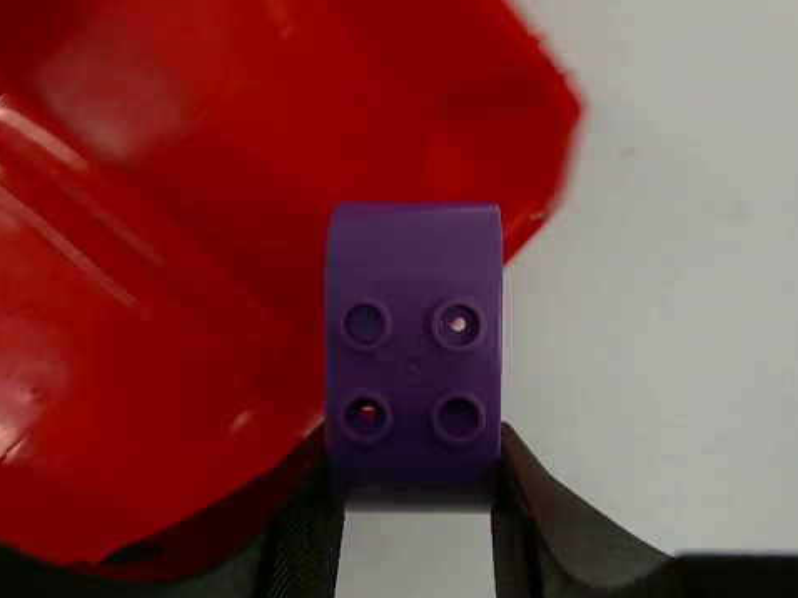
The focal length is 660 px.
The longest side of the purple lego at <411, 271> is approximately 2.1 in.
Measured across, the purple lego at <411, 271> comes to 1.2 in.
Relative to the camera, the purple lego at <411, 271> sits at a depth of 4.5 in.
